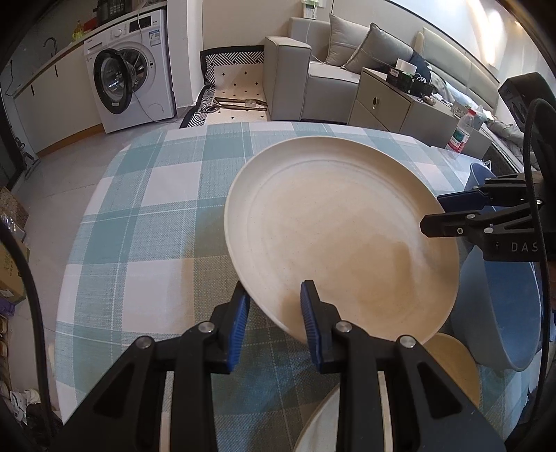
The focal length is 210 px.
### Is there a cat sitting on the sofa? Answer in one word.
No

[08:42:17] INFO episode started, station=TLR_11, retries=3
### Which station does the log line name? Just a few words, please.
TLR_11

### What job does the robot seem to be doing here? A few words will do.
Moving or stacking dishes

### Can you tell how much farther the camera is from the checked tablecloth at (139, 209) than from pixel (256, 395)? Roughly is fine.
9 centimetres

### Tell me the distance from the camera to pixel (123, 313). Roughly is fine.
15 centimetres

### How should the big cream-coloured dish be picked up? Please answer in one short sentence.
Grip it gently by the rim and keep it steady as you lift.

